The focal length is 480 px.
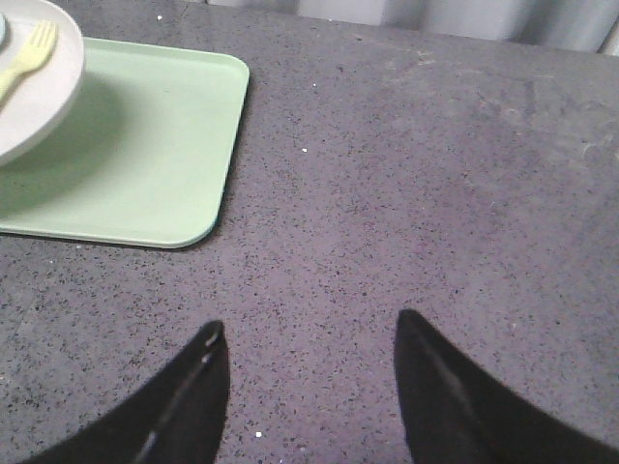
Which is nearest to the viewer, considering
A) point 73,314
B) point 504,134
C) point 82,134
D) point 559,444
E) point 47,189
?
point 559,444

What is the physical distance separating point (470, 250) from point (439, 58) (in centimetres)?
30.4

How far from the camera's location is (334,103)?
0.517 metres

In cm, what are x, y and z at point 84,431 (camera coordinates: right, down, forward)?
(-3.3, 3.1, 7.1)

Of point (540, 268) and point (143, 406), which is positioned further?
point (540, 268)

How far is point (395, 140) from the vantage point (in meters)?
0.486

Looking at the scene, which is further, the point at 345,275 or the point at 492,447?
the point at 345,275

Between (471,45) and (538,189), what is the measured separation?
0.261 m

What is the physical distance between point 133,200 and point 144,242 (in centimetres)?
5.2

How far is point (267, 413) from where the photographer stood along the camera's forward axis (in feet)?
0.985

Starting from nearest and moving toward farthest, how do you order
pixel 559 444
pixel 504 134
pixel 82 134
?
pixel 559 444 → pixel 82 134 → pixel 504 134

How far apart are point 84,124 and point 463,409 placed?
0.463 meters

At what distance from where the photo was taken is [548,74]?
1.954ft

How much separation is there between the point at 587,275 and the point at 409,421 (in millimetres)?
361

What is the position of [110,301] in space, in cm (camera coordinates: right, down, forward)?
(-13.9, 5.7, 34.0)

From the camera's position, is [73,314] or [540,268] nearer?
[73,314]

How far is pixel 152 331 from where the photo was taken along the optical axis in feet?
1.078

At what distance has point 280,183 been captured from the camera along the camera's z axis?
1.418ft

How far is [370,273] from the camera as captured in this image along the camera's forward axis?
1.237 feet

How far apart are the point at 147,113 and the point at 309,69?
19.3cm

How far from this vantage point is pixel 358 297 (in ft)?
1.185

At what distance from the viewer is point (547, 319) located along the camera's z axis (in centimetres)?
36.4

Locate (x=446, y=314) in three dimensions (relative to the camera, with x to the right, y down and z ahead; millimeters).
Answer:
(105, 70, 359)
